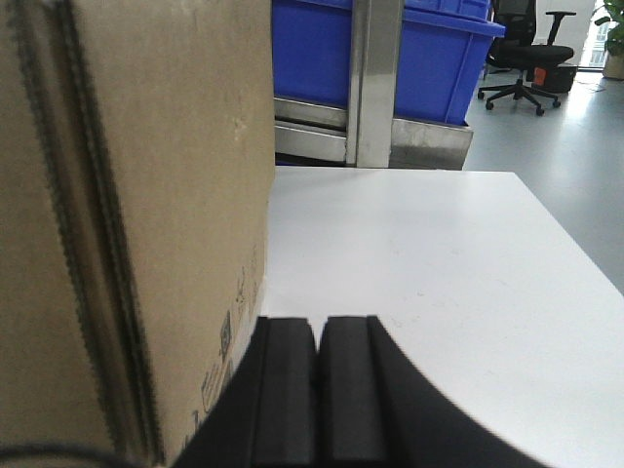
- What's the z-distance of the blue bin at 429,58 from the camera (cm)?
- Around 67.3 cm
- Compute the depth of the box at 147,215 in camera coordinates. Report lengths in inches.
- Around 4.7 in
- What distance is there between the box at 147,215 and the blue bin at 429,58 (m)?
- Around 0.630 m
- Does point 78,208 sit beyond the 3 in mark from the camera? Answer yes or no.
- Yes
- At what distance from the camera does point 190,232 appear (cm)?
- Around 15.7 cm
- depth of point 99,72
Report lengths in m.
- Around 0.093 m
